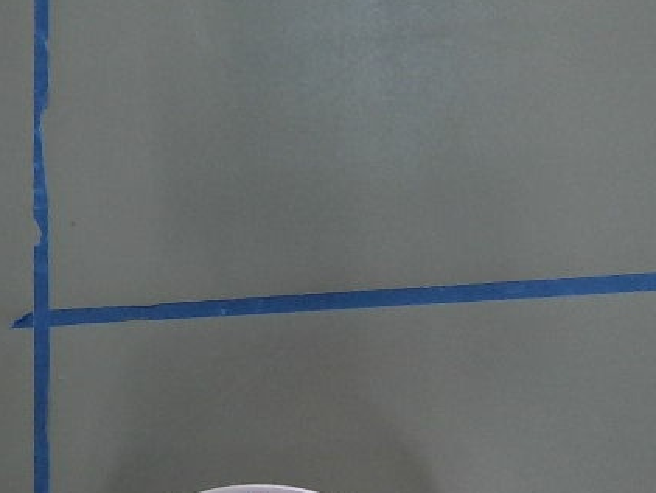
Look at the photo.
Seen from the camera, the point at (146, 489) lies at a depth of 413 mm.
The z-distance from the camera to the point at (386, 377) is 412 mm.
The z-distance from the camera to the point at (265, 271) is 428 mm.
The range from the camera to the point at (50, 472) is 419 mm.
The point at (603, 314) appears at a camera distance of 407 mm.
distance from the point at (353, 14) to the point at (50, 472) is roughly 333 mm
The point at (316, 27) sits 450 mm from the camera.
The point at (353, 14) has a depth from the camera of 449 mm.
